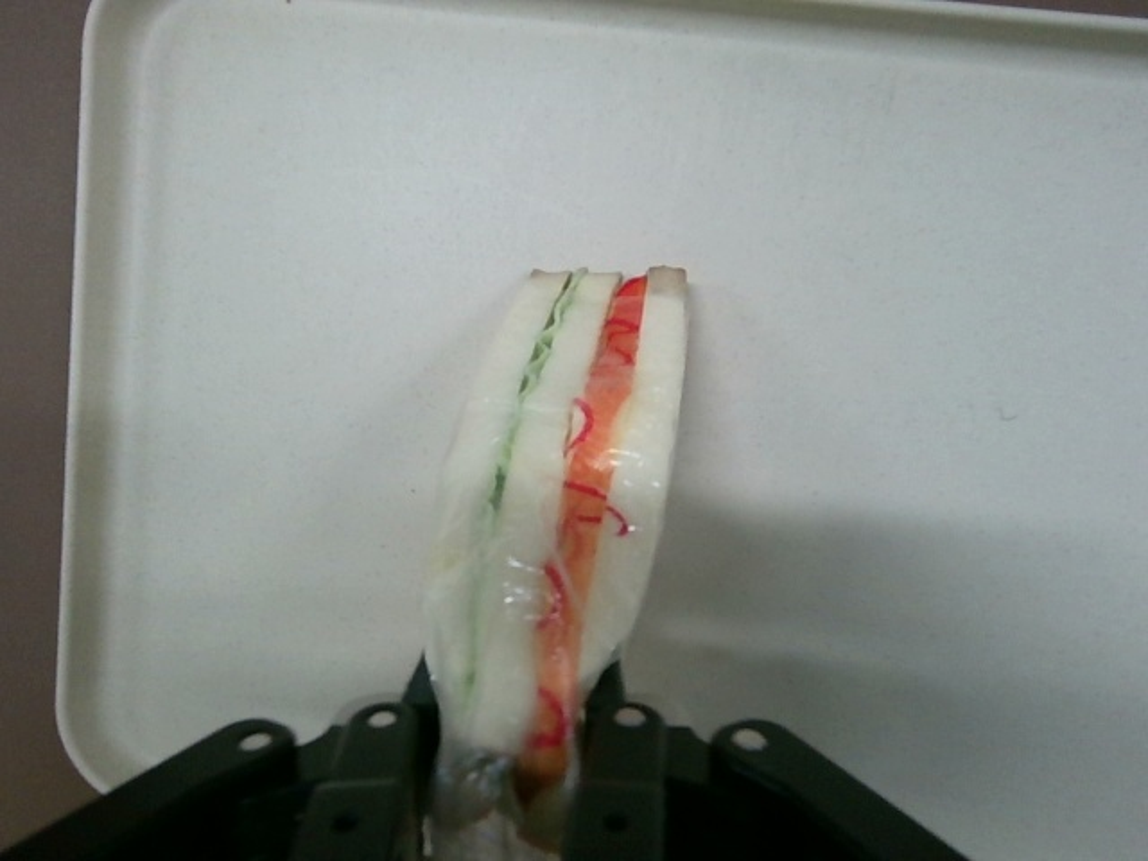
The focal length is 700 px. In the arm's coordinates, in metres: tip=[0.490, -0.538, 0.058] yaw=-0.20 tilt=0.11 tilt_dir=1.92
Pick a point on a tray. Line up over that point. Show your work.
Tray: pixel (894, 192)
Going straight down, the gripper lands at: (527, 662)
Error right in the image ≈ 0.101 m
Error up in the image ≈ 0.120 m
Image right, in the arm's axes = (cos(yaw), sin(yaw)) = (cos(-0.20), sin(-0.20)) = (0.980, -0.199)
Image up, in the arm's axes = (-sin(yaw), cos(yaw)) = (0.199, 0.980)
Move = error right * image right + error up * image up = 0.101 * (0.980, -0.199) + 0.120 * (0.199, 0.980) = (0.123, 0.098) m
Target = tip + move = (0.490, -0.538) + (0.123, 0.098) = (0.613, -0.440) m
Distance to move = sqrt(0.123^2 + 0.098^2) = 0.157 m
Lined up before moving (within 0.02 m)? 0.157 >= 0.02, so no
